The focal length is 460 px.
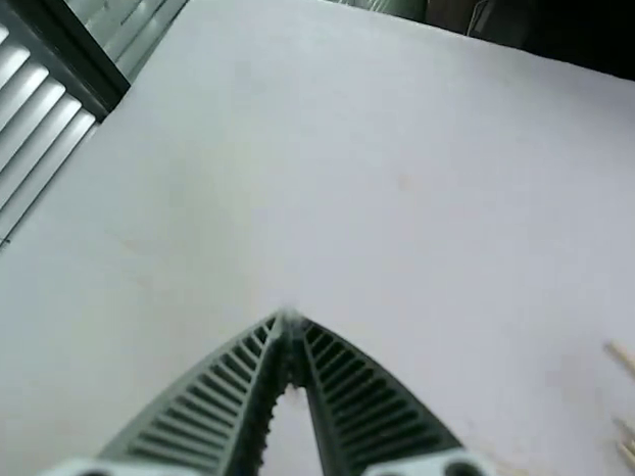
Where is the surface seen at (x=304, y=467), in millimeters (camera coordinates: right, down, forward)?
(-9, 154, 310)

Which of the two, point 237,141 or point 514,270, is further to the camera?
point 237,141

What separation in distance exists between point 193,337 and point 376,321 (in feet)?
0.462

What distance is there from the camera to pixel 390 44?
1.467ft

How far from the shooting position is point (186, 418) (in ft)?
0.297

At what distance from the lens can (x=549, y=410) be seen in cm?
30.4

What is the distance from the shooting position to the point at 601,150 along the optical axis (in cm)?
37.1

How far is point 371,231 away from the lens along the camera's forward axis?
0.372 m

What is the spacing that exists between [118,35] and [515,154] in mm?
420

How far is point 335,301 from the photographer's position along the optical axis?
0.352 metres

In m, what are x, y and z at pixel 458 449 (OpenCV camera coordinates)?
(0.025, 0.037, 0.082)

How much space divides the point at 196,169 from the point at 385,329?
0.222 meters

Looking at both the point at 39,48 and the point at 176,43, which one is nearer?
the point at 39,48

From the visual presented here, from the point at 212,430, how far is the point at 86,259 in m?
0.358

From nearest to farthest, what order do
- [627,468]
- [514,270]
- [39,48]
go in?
[627,468]
[514,270]
[39,48]

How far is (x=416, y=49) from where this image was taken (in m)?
0.440

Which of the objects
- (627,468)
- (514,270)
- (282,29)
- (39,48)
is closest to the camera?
(627,468)

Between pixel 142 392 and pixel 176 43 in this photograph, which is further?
pixel 176 43

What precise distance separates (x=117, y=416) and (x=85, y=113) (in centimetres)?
30.5

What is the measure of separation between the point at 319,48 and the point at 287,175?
0.477ft

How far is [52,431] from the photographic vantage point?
1.126ft

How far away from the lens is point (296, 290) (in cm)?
36.0

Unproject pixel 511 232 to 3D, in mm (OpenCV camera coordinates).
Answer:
(149, -4, 355)
